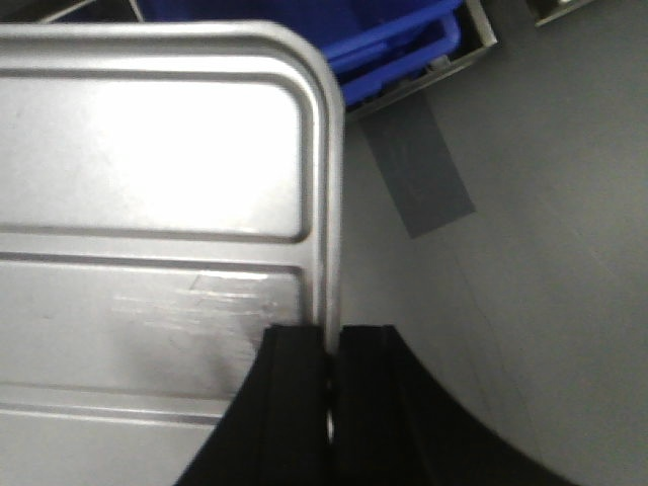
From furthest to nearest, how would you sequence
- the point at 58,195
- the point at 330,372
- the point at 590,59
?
the point at 590,59 → the point at 58,195 → the point at 330,372

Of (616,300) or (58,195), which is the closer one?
(58,195)

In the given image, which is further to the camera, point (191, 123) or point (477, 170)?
point (477, 170)

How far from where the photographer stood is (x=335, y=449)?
0.075 metres

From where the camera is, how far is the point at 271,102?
0.386ft

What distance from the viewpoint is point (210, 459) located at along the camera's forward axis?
69 millimetres

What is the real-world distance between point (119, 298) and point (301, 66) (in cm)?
7.6

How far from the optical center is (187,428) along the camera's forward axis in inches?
5.47

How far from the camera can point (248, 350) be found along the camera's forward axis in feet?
0.429

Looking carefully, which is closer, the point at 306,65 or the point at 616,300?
the point at 306,65

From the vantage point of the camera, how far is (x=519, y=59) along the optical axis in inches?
37.71

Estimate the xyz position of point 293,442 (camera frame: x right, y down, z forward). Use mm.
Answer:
(-4, 31, 72)

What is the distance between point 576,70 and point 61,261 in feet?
3.387

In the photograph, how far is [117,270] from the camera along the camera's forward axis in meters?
0.130

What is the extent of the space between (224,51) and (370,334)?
0.071 m

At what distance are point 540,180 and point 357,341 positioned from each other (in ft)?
3.162

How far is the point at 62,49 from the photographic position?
11.8cm

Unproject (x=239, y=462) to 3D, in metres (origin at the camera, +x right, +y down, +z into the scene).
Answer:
(-0.011, 0.032, 0.068)

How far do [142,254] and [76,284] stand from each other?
0.82 inches

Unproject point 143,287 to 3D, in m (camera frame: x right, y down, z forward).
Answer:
(-0.047, 0.016, 0.130)

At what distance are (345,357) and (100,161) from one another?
77 mm

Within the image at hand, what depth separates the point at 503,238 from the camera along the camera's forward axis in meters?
0.958

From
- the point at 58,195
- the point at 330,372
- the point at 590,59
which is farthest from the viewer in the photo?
the point at 590,59
